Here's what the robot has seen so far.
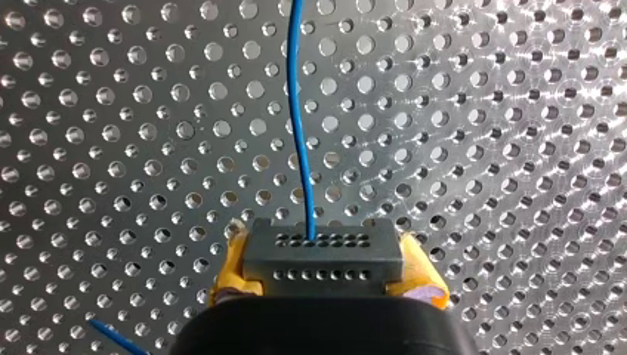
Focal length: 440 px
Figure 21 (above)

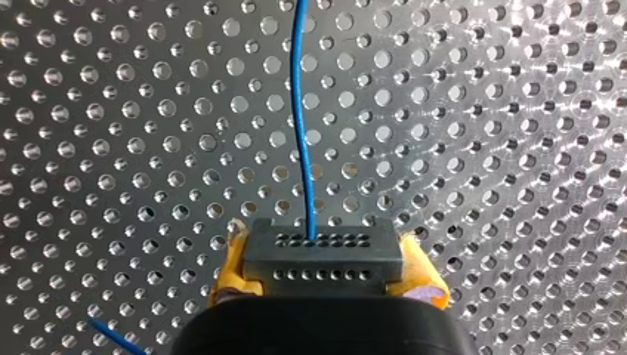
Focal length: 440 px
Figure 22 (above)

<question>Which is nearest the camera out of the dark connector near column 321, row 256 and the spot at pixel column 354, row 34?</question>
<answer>The dark connector near column 321, row 256.</answer>
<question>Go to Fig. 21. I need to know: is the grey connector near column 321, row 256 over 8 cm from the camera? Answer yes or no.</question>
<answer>Yes.</answer>
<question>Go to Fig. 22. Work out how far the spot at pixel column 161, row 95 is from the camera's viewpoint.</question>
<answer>24.6 cm.</answer>
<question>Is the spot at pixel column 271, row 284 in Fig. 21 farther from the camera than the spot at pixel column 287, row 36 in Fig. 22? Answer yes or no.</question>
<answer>No.</answer>
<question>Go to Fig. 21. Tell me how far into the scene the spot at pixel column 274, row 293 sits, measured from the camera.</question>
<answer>11.8 cm.</answer>
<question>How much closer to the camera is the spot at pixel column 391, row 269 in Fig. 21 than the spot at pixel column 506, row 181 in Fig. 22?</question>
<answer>14.6 cm.</answer>
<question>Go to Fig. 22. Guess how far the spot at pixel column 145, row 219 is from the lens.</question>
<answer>26.3 cm.</answer>
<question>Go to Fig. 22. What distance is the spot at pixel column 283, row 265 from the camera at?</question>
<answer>11.5 cm.</answer>
